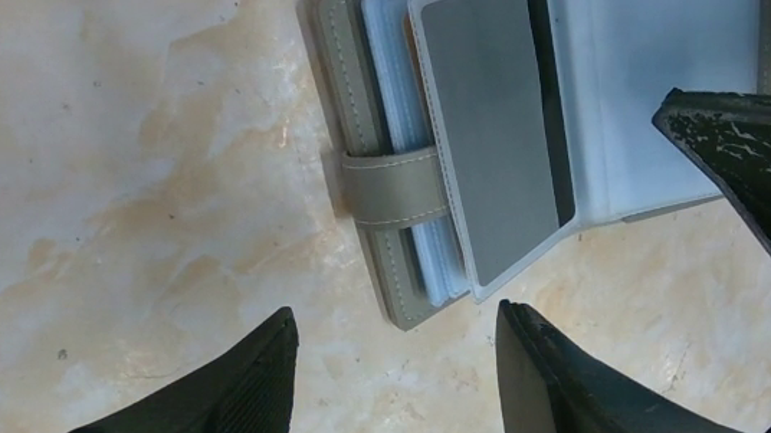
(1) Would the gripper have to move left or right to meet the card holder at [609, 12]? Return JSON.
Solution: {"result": "right"}
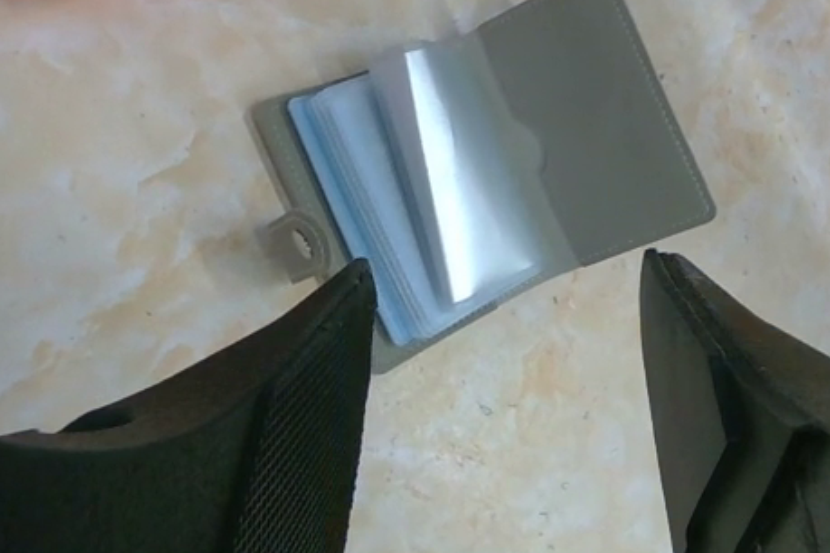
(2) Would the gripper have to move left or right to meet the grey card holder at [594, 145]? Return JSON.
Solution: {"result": "right"}
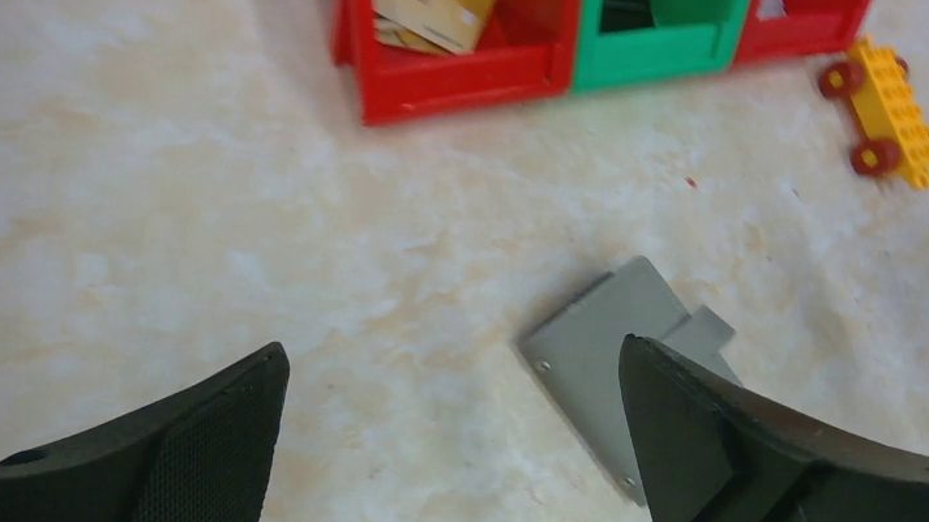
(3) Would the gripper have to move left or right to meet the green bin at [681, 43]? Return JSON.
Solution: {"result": "right"}
